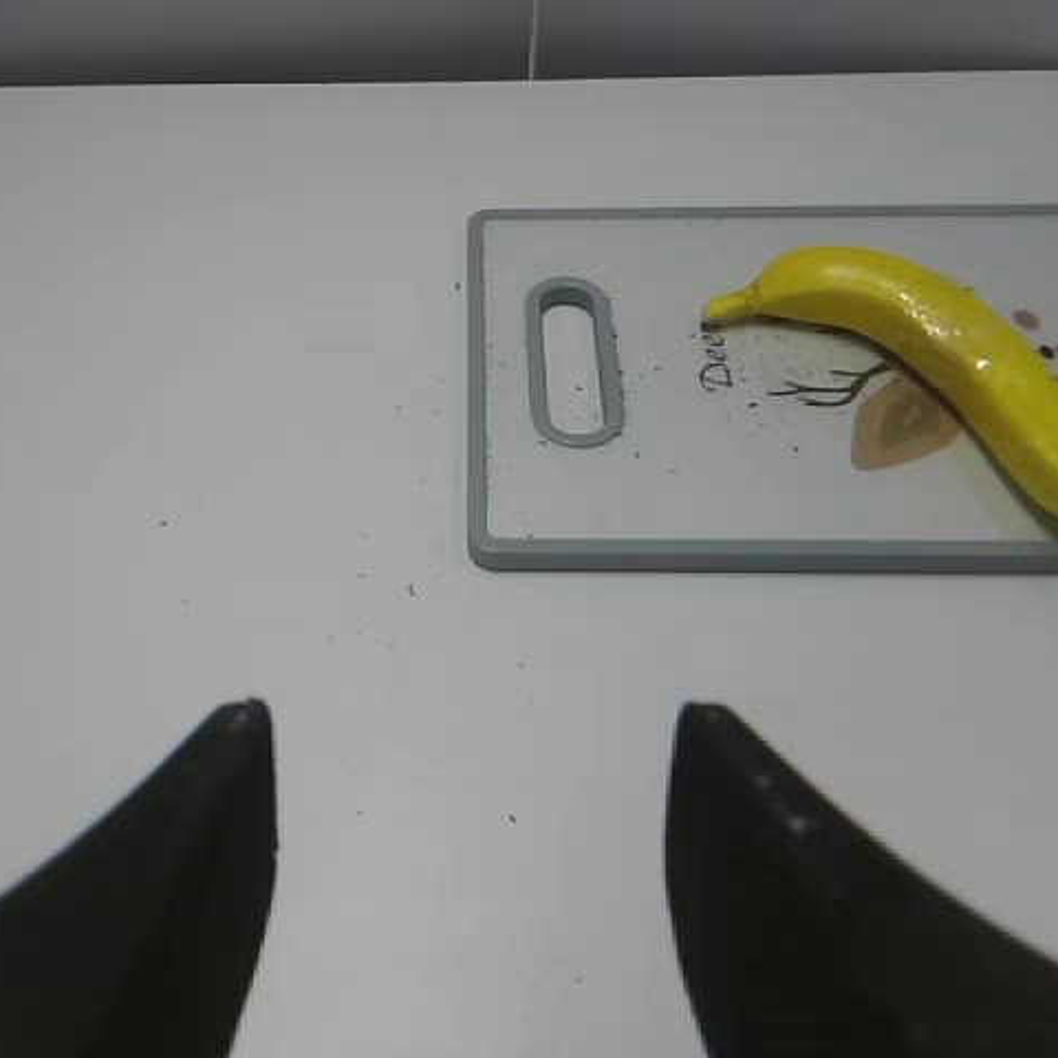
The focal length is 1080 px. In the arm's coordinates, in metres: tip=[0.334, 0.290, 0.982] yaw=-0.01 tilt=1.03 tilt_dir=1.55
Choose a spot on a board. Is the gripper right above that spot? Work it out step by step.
Board: at (512, 397)
Where the gripper would land: below the picture
Error right in the picture ≈ 0.028 m
Error up in the picture ≈ 0.279 m
Picture right, in the arm's axes = (cos(yaw), sin(yaw)) = (cos(-0.01), sin(-0.01)) = (1.000, -0.010)
Picture up, in the arm's axes = (-sin(yaw), cos(yaw)) = (0.010, 1.000)
Move = error right * picture right + error up * picture up = 0.028 * (1.000, -0.010) + 0.279 * (0.010, 1.000) = (0.031, 0.279) m
Target = tip + move = (0.334, 0.290) + (0.031, 0.279) = (0.365, 0.569) m
Distance to move = sqrt(0.031^2 + 0.279^2) = 0.281 m
Lined up (within 0.02 m)? 0.281 >= 0.02, so no
